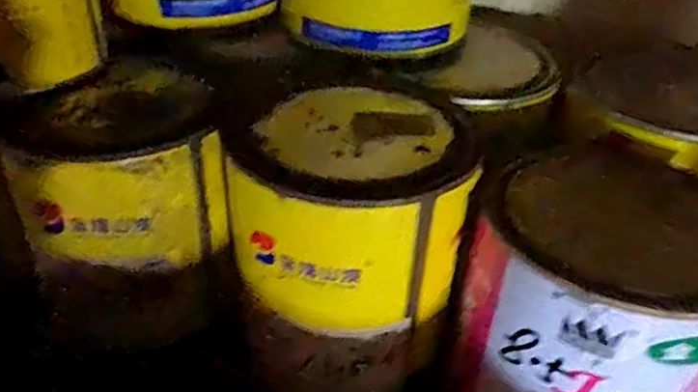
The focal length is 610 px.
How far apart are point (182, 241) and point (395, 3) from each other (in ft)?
0.474

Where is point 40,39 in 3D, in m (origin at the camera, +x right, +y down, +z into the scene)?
(-0.124, -0.063, 0.246)

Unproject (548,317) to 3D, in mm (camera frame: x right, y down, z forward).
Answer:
(64, 39, 194)

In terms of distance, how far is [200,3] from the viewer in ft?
1.014

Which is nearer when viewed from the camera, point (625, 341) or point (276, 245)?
point (625, 341)

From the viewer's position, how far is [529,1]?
356 millimetres

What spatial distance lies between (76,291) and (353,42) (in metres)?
0.167

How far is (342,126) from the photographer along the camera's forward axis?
240 millimetres

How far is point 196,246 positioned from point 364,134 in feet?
0.284

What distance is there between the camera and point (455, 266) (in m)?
0.239

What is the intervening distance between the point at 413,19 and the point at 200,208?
0.442ft

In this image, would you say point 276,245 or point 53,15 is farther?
point 53,15

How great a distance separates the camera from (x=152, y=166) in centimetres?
22.6

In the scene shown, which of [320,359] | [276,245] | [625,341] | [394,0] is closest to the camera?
[625,341]

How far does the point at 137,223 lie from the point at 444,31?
6.69 inches

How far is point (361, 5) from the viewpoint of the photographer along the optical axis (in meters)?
0.284

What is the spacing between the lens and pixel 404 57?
29.6 cm

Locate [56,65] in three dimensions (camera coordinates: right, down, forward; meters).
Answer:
(-0.121, -0.054, 0.254)

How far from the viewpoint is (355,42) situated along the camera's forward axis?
294 mm

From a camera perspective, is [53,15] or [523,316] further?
[53,15]

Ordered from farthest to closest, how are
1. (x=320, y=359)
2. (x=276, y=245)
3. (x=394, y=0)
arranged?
(x=394, y=0), (x=320, y=359), (x=276, y=245)

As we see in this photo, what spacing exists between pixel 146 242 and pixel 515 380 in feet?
0.495

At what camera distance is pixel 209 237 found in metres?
0.259
